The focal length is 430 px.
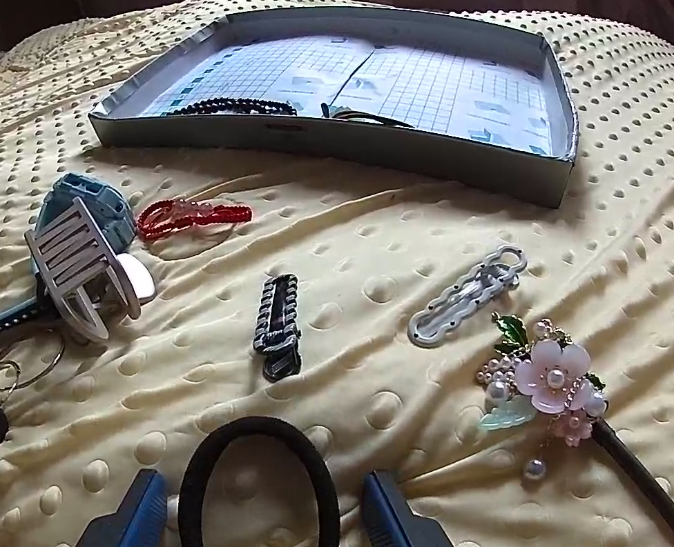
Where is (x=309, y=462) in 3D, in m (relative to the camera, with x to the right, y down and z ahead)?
(-0.006, 0.050, 0.105)

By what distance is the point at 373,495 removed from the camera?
3.87 inches

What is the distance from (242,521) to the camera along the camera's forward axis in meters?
0.100

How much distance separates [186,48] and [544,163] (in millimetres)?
366

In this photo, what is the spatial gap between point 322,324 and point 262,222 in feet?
0.267

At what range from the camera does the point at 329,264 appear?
171mm

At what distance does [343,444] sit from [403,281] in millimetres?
66

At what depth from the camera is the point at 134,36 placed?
545 mm

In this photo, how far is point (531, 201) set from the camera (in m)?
0.215

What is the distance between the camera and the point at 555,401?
0.367 ft

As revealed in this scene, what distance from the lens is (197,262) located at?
0.189 m

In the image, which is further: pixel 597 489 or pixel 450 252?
pixel 450 252

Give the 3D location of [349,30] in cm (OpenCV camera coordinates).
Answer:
(2.4, -25.9, 39.6)

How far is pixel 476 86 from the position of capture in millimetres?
315

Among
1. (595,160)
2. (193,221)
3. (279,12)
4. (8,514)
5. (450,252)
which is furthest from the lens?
(279,12)

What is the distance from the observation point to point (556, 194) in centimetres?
20.9

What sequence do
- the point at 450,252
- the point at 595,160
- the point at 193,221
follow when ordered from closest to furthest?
the point at 450,252
the point at 193,221
the point at 595,160

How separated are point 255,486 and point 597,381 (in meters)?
0.112

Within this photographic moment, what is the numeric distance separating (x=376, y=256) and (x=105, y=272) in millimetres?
112

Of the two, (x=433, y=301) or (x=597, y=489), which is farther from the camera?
(x=433, y=301)

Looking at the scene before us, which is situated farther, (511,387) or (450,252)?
(450,252)

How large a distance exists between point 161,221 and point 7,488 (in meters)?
0.155

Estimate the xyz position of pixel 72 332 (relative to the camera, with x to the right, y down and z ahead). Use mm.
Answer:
(-121, 23, 168)
